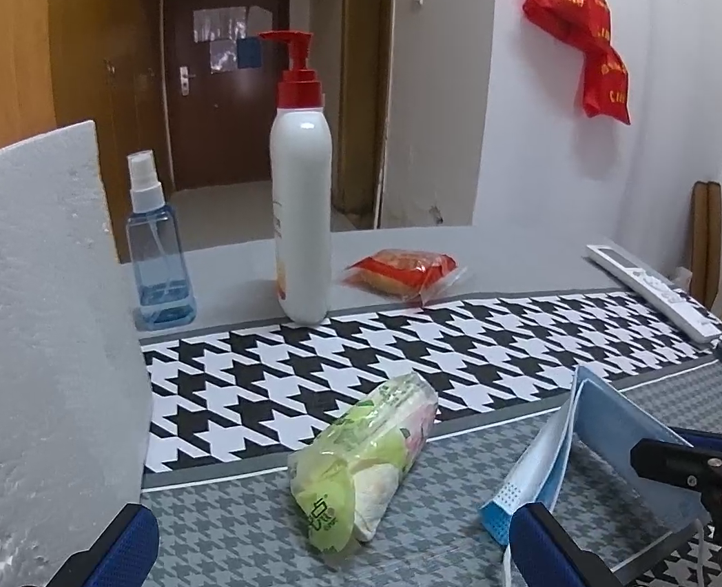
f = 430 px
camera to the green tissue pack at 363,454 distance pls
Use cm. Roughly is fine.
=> 16 cm.
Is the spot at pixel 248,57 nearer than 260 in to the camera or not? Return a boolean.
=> True
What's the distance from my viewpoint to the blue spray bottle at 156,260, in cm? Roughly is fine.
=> 27 cm.
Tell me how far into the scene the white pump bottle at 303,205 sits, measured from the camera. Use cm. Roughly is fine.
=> 26 cm.
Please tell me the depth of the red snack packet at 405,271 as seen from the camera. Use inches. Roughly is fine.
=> 13 in.
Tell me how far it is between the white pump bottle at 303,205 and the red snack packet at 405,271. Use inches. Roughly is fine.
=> 4 in.
